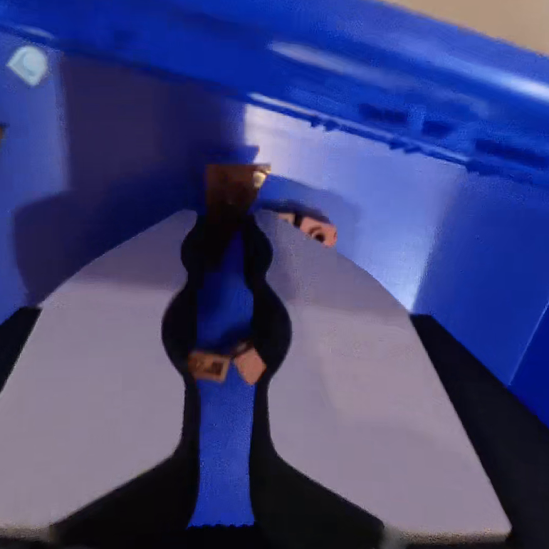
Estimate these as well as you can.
Q1. In this picture, how far from the camera is pixel (537, 430)? Roughly is fine.
A1. 81 millimetres

Q2. Depth of the blue bin seen at (359, 45) from the viewer? Roughly is fine.
A2. 55 millimetres

Q3. In terms of depth, which comes first from the camera: pixel (253, 247) or pixel (231, 126)?
A3. pixel (253, 247)

Q4. Camera-wise, pixel (369, 353) or pixel (297, 171), which is closer?
A4. pixel (369, 353)

Q5. Find the distance between pixel (484, 492) and the camera. Roughly is fine.
A5. 72 millimetres

Q6. Report the depth value at pixel (295, 94). Roughly is fine.
A6. 107 millimetres

Q7. Between pixel (484, 492) and the blue bin seen at (359, 45), how far is it? Roughly is fine.
A7. 53 millimetres

